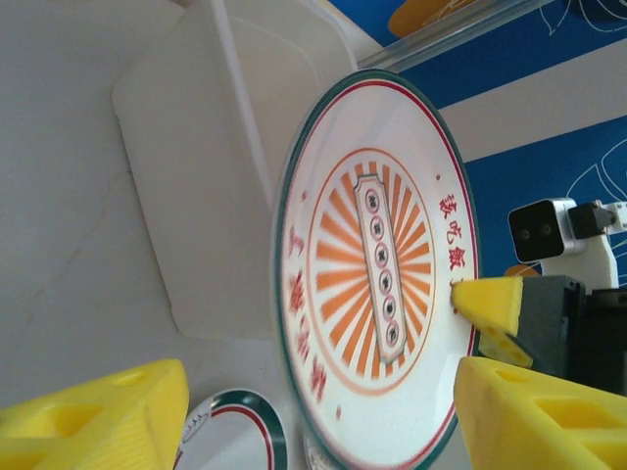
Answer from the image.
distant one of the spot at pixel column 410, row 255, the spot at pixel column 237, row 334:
the spot at pixel column 237, row 334
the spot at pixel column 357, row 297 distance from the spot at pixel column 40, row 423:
12 centimetres
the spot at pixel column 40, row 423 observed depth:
7 centimetres
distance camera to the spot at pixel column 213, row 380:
41 centimetres
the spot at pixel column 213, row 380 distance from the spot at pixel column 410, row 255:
30 centimetres
